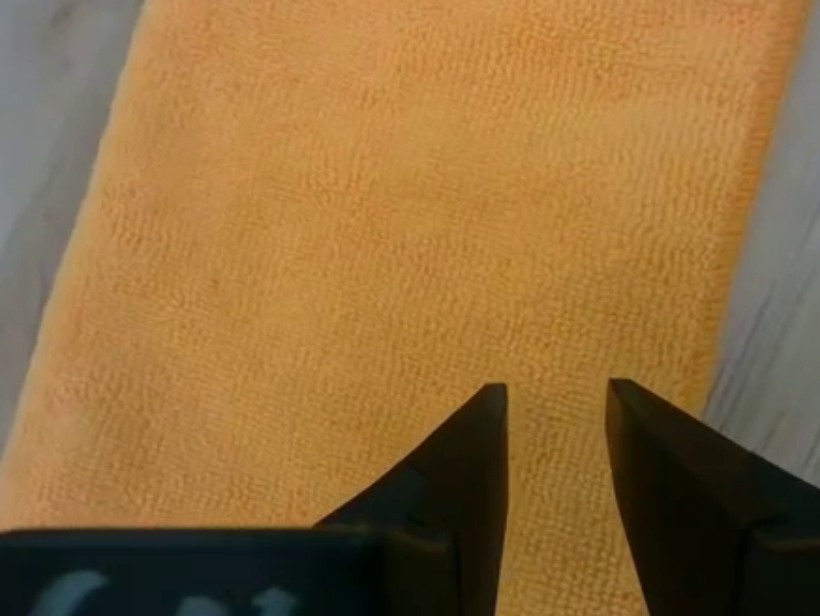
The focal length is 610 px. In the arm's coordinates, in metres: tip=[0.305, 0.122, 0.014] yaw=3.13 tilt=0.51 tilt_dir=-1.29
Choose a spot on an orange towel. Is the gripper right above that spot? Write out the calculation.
Orange towel: pixel (426, 177)
Spot straight below the gripper: (559, 406)
Offset right in the image ≈ -0.030 m
Offset up in the image ≈ 0.052 m
Image right, in the arm's axes = (cos(yaw), sin(yaw)) = (cos(3.13), sin(3.13)) = (-1.000, 0.012)
Image up, in the arm's axes = (-sin(yaw), cos(yaw)) = (-0.012, -1.000)
Move = offset right × image right + offset up × image up = -0.030 × (-1.000, 0.012) + 0.052 × (-0.012, -1.000) = (0.029, -0.052) m
Goal = tip + move = (0.305, 0.122) + (0.029, -0.052) = (0.334, 0.070) m
Length of the move = √(0.029² + (-0.052)²) = 0.060 m
Lined up (within 0.02 m)? 0.060 ≥ 0.02, so no
